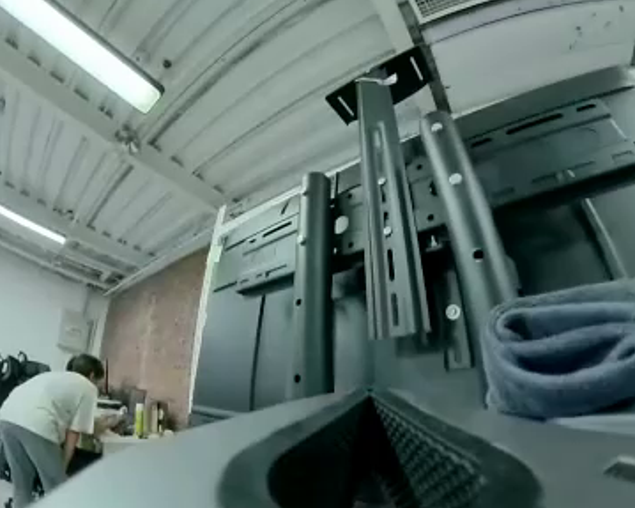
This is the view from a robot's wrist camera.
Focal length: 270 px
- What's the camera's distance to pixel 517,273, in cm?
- Roughly 28.3 cm from the viewpoint.
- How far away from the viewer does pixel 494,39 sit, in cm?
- The depth is 92.8 cm.
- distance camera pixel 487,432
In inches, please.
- Looks like 2.3 in.
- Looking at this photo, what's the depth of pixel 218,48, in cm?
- Close to 138.3 cm.
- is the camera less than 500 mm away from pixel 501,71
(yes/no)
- no
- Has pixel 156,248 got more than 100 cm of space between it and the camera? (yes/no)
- yes
